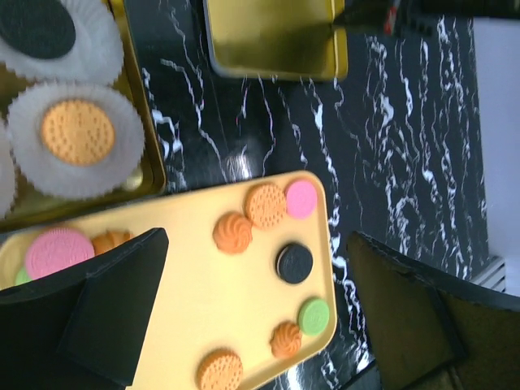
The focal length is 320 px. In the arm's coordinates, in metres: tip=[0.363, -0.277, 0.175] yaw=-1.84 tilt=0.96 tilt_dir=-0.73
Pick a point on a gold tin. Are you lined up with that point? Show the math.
Gold tin: pixel (155, 162)
Going straight down, the gripper lands at: (163, 212)
Error right in the image ≈ -0.015 m
Error up in the image ≈ 0.042 m
Image right, in the arm's axes = (cos(yaw), sin(yaw)) = (cos(-1.84), sin(-1.84)) = (-0.266, -0.964)
Image up, in the arm's axes = (-sin(yaw), cos(yaw)) = (0.964, -0.266)
Move = error right × image right + error up × image up = -0.015 × (-0.266, -0.964) + 0.042 × (0.964, -0.266) = (0.044, 0.003) m
Goal = tip + move = (0.363, -0.277) + (0.044, 0.003) = (0.407, -0.274) m
Distance to move = √(0.044² + 0.003²) = 0.044 m
Lined up (within 0.02 m)? 0.044 ≥ 0.02, so no
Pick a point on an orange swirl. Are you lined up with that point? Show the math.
Orange swirl: pixel (232, 233)
Going straight down, the gripper lands at: (163, 212)
Error right in the image ≈ 0.063 m
Error up in the image ≈ -0.022 m
Image right, in the arm's axes = (cos(yaw), sin(yaw)) = (cos(-1.84), sin(-1.84)) = (-0.266, -0.964)
Image up, in the arm's axes = (-sin(yaw), cos(yaw)) = (0.964, -0.266)
Move = error right × image right + error up × image up = 0.063 × (-0.266, -0.964) + (-0.022) × (0.964, -0.266) = (-0.038, -0.055) m
Goal = tip + move = (0.363, -0.277) + (-0.038, -0.055) = (0.325, -0.332) m
Distance to move = √((-0.038)² + (-0.055)²) = 0.067 m
Lined up (within 0.02 m)? 0.067 ≥ 0.02, so no
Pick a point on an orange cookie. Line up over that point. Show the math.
Orange cookie: pixel (77, 132)
Going straight down, the gripper lands at: (163, 212)
Error right in the image ≈ -0.068 m
Error up in the image ≈ 0.062 m
Image right, in the arm's axes = (cos(yaw), sin(yaw)) = (cos(-1.84), sin(-1.84)) = (-0.266, -0.964)
Image up, in the arm's axes = (-sin(yaw), cos(yaw)) = (0.964, -0.266)
Move = error right × image right + error up × image up = -0.068 × (-0.266, -0.964) + 0.062 × (0.964, -0.266) = (0.078, 0.049) m
Goal = tip + move = (0.363, -0.277) + (0.078, 0.049) = (0.441, -0.228) m
Distance to move = √(0.078² + 0.049²) = 0.092 m
Already lined up (within 0.02 m)? 0.092 ≥ 0.02, so no
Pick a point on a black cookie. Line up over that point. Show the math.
Black cookie: pixel (33, 24)
Going straight down, the gripper lands at: (163, 212)
Error right in the image ≈ -0.093 m
Error up in the image ≈ 0.133 m
Image right, in the arm's axes = (cos(yaw), sin(yaw)) = (cos(-1.84), sin(-1.84)) = (-0.266, -0.964)
Image up, in the arm's axes = (-sin(yaw), cos(yaw)) = (0.964, -0.266)
Move = error right × image right + error up × image up = -0.093 × (-0.266, -0.964) + 0.133 × (0.964, -0.266) = (0.153, 0.054) m
Goal = tip + move = (0.363, -0.277) + (0.153, 0.054) = (0.516, -0.223) m
Distance to move = √(0.153² + 0.054²) = 0.162 m
Already lined up (within 0.02 m)? 0.162 ≥ 0.02, so no
